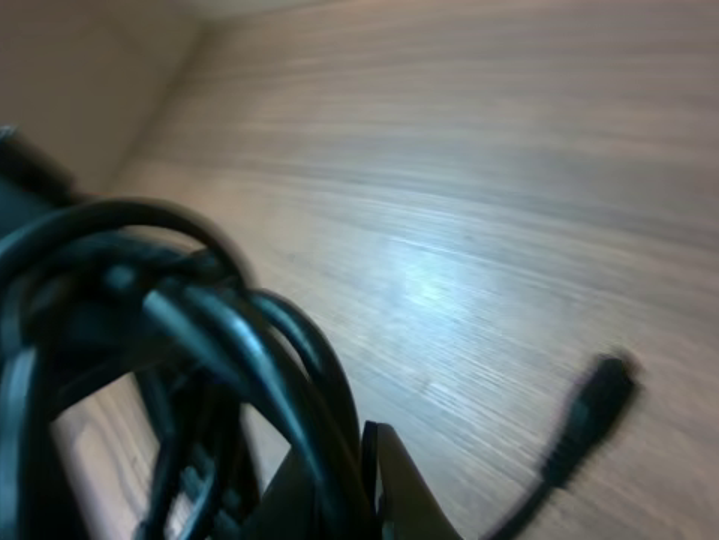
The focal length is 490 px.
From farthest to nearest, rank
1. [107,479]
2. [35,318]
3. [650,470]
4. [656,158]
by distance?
[107,479] > [656,158] > [650,470] > [35,318]

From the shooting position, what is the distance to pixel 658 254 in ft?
0.958

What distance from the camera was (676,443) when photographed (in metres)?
0.252

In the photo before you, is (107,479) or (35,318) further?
(107,479)

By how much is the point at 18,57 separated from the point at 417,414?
769mm

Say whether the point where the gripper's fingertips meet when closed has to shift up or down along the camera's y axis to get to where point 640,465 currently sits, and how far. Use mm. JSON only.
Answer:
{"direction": "down", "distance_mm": 69}

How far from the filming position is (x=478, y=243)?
0.365 metres

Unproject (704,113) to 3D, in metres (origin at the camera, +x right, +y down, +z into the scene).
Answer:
(0.219, -0.100, 0.308)

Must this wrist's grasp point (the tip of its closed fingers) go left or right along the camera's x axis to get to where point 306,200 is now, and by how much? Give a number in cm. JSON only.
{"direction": "left", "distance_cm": 5.4}

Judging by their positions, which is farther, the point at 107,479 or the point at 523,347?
the point at 107,479

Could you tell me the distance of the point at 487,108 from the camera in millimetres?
412

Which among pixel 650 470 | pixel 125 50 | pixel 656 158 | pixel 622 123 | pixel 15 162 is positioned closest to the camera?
pixel 15 162

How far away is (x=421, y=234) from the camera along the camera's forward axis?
400mm

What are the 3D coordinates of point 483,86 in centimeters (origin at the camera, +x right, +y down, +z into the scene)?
(10.8, -16.1, 42.4)

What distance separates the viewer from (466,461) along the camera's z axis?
308 millimetres

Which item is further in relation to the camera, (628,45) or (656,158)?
(628,45)

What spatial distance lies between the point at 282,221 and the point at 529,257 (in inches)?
10.55

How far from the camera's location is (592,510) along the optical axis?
0.261 meters

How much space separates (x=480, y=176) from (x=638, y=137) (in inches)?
4.40

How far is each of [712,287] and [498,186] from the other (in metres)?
0.157

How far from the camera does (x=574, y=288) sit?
0.312m

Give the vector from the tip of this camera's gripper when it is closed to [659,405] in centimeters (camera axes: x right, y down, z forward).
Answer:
(16.3, 3.8, 16.7)

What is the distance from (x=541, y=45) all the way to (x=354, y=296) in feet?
0.859

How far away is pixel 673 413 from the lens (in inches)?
10.14

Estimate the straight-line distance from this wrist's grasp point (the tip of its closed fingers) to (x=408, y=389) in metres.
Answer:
0.264

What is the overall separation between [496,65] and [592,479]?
335 millimetres

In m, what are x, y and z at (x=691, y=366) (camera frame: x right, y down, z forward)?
(0.178, 0.052, 0.261)
